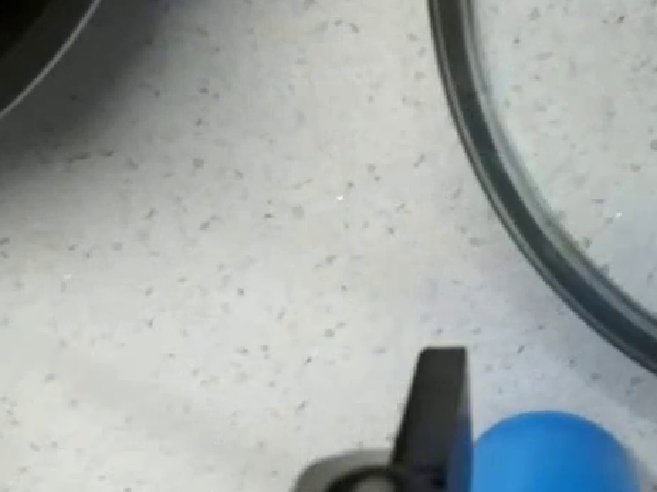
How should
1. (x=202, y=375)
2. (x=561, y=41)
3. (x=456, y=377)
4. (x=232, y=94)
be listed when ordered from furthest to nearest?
(x=202, y=375) → (x=232, y=94) → (x=561, y=41) → (x=456, y=377)

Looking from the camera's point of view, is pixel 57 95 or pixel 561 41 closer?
pixel 561 41

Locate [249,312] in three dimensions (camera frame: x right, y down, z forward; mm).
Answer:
(-23, 20, 328)

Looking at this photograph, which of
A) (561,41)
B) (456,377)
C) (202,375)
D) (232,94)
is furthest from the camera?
(202,375)

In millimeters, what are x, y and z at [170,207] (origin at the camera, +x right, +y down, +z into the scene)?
(-44, -11, 319)

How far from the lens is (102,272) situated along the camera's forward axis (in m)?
0.333

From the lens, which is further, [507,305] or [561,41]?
[507,305]

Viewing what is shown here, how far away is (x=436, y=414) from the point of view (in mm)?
137

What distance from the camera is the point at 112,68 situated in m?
0.306

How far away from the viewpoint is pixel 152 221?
1.056 ft

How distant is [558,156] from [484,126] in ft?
0.085

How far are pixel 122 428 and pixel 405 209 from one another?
0.400 ft

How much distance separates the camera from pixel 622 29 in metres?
0.269

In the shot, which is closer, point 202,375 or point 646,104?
point 646,104

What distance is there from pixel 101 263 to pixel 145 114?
50mm

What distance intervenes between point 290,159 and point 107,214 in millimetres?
58

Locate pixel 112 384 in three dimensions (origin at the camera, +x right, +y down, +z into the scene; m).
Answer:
(-0.066, 0.044, 0.348)

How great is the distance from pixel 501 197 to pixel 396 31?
0.053 meters

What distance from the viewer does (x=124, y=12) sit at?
11.76 inches

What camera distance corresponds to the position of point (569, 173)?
0.287 metres

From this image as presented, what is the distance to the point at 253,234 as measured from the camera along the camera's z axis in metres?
0.317

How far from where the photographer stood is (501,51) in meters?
0.279

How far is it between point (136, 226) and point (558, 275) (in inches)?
4.91
